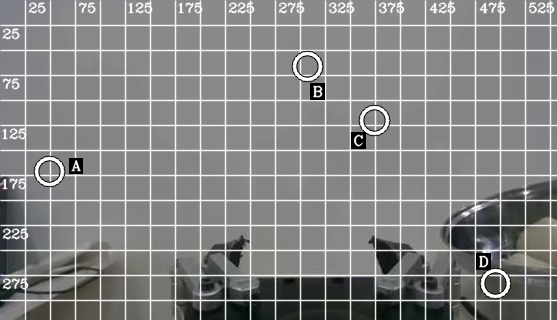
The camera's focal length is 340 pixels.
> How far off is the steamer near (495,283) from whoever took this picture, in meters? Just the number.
0.296
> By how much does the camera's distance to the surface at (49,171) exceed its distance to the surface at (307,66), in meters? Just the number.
0.112
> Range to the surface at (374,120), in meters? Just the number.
0.648
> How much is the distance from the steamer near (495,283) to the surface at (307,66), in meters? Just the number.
0.487
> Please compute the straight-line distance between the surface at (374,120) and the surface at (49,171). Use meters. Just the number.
0.719
